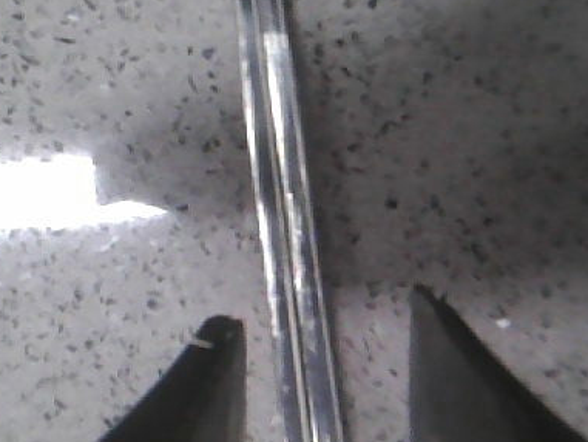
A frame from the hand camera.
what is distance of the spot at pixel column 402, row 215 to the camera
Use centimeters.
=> Maybe 15.8 centimeters.
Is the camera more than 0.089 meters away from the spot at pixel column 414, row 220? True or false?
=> true
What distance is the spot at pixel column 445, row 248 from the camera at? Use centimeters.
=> Around 16.1 centimeters.
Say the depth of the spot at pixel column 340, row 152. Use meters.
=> Approximately 0.155 meters.
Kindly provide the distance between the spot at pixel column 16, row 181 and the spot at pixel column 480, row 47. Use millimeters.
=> Just about 98 millimeters.
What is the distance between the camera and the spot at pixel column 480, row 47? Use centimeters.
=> Its depth is about 14.8 centimeters.
